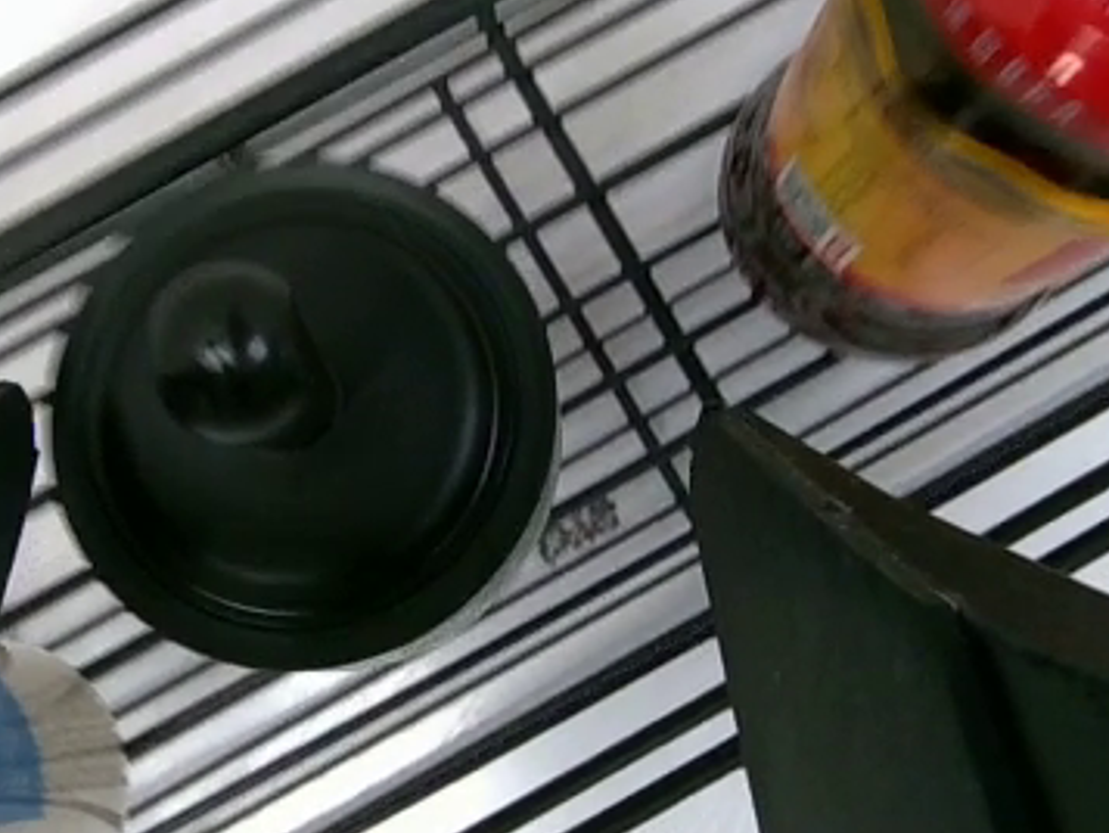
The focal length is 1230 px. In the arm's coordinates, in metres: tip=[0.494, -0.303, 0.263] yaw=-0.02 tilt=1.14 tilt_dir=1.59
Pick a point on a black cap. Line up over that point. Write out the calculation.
Black cap: at (302, 411)
Spot straight below the gripper: (354, 421)
Error right in the image ≈ -0.002 m
Error up in the image ≈ -0.002 m
Image right, in the arm's axes = (cos(yaw), sin(yaw)) = (cos(-0.02), sin(-0.02)) = (1.000, -0.020)
Image up, in the arm's axes = (-sin(yaw), cos(yaw)) = (0.020, 1.000)
Move = error right * image right + error up * image up = -0.002 * (1.000, -0.020) + (-0.002) * (0.020, 1.000) = (-0.002, -0.002) m
New position = tip + move = (0.494, -0.303) + (-0.002, -0.002) = (0.492, -0.305) m
Length of the move = sqrt((-0.002)^2 + (-0.002)^2) = 0.003 m
Lined up before moving (within 0.02 m)? 0.003 < 0.02, so yes
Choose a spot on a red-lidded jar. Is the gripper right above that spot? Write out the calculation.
Red-lidded jar: at (1104, 32)
Spot straight below the gripper: (354, 421)
Error right in the image ≈ 0.078 m
Error up in the image ≈ 0.034 m
Image right, in the arm's axes = (cos(yaw), sin(yaw)) = (cos(-0.02), sin(-0.02)) = (1.000, -0.020)
Image up, in the arm's axes = (-sin(yaw), cos(yaw)) = (0.020, 1.000)
Move = error right * image right + error up * image up = 0.078 * (1.000, -0.020) + 0.034 * (0.020, 1.000) = (0.079, 0.032) m
New position = tip + move = (0.494, -0.303) + (0.079, 0.032) = (0.573, -0.271) m
Length of the move = sqrt(0.079^2 + 0.032^2) = 0.085 m
Lined up (within 0.02 m)? 0.085 >= 0.02, so no
